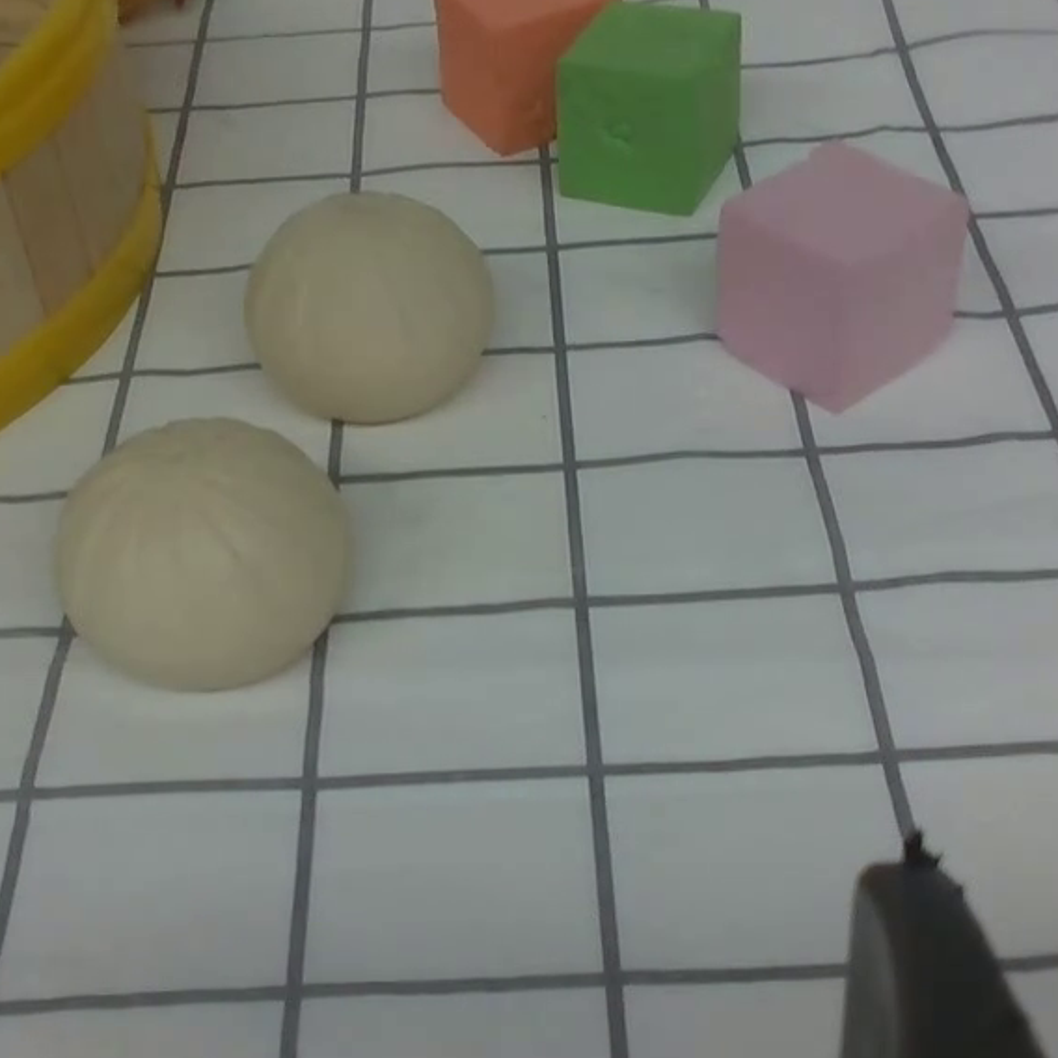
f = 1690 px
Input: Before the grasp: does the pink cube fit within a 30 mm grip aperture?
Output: No
